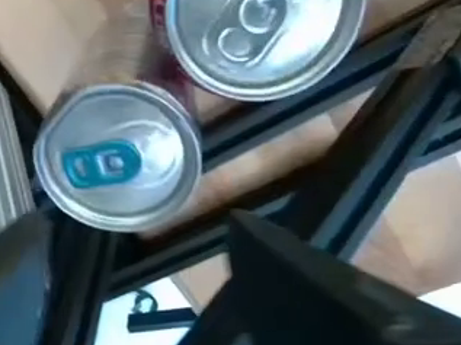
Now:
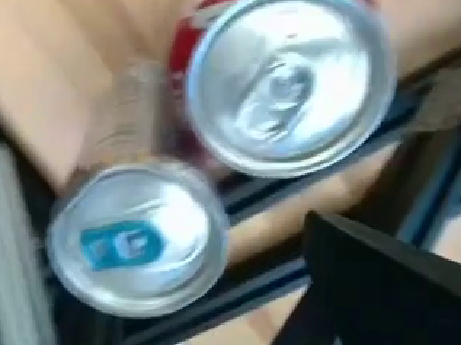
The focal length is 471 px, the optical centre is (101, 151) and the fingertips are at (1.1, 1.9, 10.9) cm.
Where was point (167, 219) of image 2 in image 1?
[144, 139]
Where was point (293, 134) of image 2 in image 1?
[268, 59]
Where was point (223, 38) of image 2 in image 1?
out of view
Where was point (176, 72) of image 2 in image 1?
out of view
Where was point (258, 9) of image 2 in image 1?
out of view
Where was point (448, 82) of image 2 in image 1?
[438, 21]
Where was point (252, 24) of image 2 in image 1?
out of view
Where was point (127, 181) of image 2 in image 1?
[106, 102]
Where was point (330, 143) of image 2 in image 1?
[304, 68]
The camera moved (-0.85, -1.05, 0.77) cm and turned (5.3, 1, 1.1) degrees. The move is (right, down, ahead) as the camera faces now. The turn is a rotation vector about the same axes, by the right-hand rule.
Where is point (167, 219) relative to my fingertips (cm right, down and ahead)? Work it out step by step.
Match in image 1: (144, 139)
Lens distortion: small
Corrected for the turn = (144, 139) rotated by (-5.3, -1, -1.1) degrees = (136, 182)
Shift in y = 182 - 219 = -37 px
Pixels from centre = 182 - 151 = 31 px
Depth = (focal length * move down - pixels from centre * move ahead) / shift = (471 * (-1.05) - 31 * 0.77) / (-37) = (-494.55 - 23.87) / (-37) = -518.42 / (-37) = 14.0 cm
Right of the camera = (x - centre x) * depth / focal length = (167 - 101) * 14.0 / 471 = 2.0 cm
Down from the camera = (y - centre y) * depth / focal length = (219 - 151) * 14.0 / 471 = 2.0 cm
From the fingertips = (right, down, depth) - fingertips = (2.0, 2.0, 14.0) - (1.1, 1.9, 10.9) = (0.9, 0.1, 3.1) cm
Would the fingertips close on that exact spot? no
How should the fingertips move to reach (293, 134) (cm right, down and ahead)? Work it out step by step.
Match in image 1: (268, 59)
Lens distortion: small
Corrected for the turn = (268, 59) rotated by (-5.3, -1, -1.1) degrees = (255, 101)
Shift in x = 255 - 293 = -38 px
Pixels from centre = 255 - 101 = 154 px
Depth = (focal length * move right - pixels from centre * move ahead) / shift = (471 * (-0.85) - 154 * 0.77) / (-38) = (-400.35 - 118.58) / (-38) = -518.93 / (-38) = 13.7 cm
Right of the camera = (x - centre x) * depth / focal length = (293 - 101) * 13.7 / 471 = 5.6 cm
Down from the camera = (y - centre y) * depth / focal length = (134 - 151) * 13.7 / 471 = -0.5 cm
From the fingertips = (right, down, depth) - fingertips = (5.6, -0.5, 13.7) - (1.1, 1.9, 10.9) = (4.5, -2.4, 2.8) cm
Would the fingertips close on that exact spot? no
